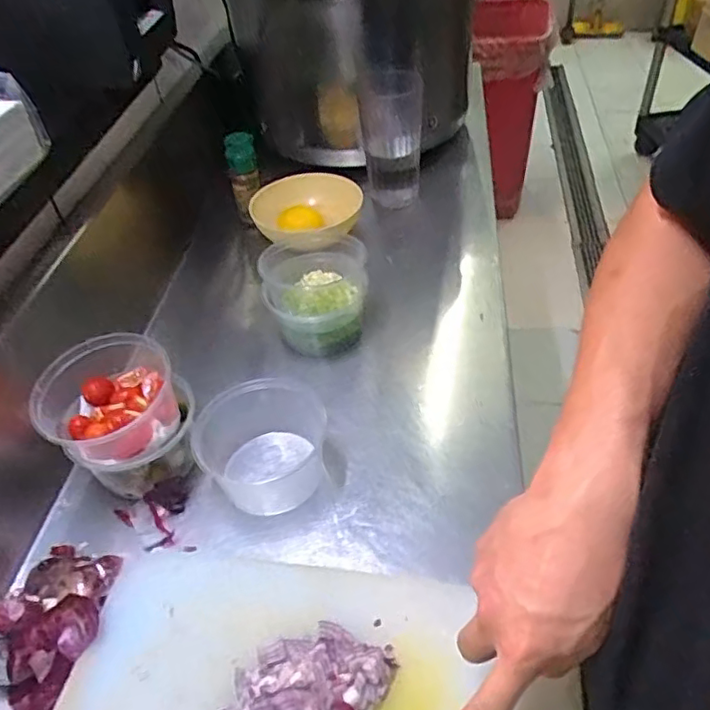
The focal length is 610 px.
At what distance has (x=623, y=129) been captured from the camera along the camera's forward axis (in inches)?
86.98

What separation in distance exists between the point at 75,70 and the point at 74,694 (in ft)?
2.251

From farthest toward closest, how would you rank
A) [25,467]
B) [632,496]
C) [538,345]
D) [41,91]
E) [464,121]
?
[538,345]
[464,121]
[41,91]
[25,467]
[632,496]

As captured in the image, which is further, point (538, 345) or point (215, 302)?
point (538, 345)

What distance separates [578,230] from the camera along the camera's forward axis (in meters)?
2.059

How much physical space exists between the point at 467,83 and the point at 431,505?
729mm

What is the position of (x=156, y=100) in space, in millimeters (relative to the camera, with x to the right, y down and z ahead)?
(-244, -313, 751)

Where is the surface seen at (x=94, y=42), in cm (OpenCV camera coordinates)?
(-29.2, -35.0, 68.4)

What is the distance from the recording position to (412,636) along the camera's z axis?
422 millimetres

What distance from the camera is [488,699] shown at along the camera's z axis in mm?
317

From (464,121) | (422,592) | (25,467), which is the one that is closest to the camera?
(422,592)

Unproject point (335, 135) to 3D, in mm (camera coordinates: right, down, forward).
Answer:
(-30, -342, 950)

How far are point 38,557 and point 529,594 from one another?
401 millimetres

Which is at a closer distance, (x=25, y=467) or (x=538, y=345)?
(x=25, y=467)

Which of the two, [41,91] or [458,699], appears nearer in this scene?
[458,699]

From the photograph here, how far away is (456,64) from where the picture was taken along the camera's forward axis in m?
0.961

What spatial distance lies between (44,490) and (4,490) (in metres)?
0.033

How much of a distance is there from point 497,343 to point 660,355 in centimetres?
37.0

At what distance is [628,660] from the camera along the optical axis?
1.023 ft

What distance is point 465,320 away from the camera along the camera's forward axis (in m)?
0.725

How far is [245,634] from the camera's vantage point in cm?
43.3

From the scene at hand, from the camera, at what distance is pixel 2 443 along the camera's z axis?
0.551m

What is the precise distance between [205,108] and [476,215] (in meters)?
0.429
